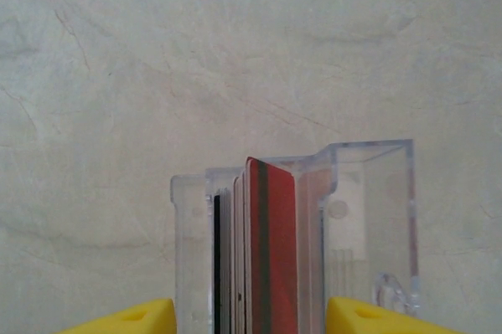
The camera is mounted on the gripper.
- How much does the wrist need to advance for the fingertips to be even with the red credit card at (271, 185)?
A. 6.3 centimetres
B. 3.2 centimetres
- B. 3.2 centimetres
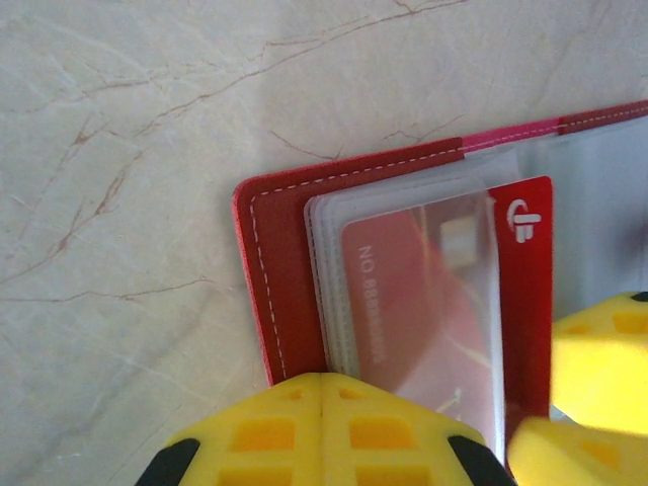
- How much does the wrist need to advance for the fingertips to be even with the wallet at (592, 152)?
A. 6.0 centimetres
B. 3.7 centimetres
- A. 6.0 centimetres
